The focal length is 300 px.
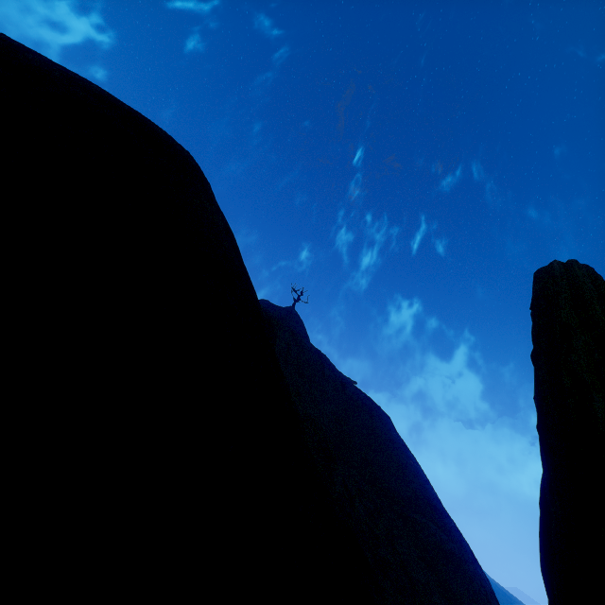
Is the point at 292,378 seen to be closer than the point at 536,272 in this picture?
No

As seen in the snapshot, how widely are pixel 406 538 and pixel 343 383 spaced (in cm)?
960

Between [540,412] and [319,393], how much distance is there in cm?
1595

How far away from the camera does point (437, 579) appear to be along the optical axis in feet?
37.2

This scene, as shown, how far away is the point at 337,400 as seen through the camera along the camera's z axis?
18766 mm

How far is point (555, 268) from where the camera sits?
1.40m

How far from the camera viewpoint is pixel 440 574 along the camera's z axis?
11.8 m

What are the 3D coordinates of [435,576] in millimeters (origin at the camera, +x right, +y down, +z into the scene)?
(4994, 10291, 11375)

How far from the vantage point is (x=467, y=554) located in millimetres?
14438

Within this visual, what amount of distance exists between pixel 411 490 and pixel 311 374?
336 inches

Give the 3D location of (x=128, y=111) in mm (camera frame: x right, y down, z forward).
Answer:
(-1526, -1675, 2646)

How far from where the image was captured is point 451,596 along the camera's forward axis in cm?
1119

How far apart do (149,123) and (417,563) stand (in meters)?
14.9

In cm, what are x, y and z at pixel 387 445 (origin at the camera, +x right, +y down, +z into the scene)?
(513, 868, 1834)

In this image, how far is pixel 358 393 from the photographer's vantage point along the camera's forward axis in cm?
2098

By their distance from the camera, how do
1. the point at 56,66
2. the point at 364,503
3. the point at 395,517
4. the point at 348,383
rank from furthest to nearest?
the point at 348,383 → the point at 395,517 → the point at 364,503 → the point at 56,66

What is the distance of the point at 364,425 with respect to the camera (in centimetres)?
1870

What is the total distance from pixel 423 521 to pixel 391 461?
3789 millimetres

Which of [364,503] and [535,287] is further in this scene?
[364,503]

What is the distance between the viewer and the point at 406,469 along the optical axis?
59.1 feet

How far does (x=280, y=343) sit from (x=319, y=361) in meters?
6.34

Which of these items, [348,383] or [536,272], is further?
[348,383]

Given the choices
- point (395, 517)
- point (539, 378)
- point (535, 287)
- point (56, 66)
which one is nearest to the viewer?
point (539, 378)
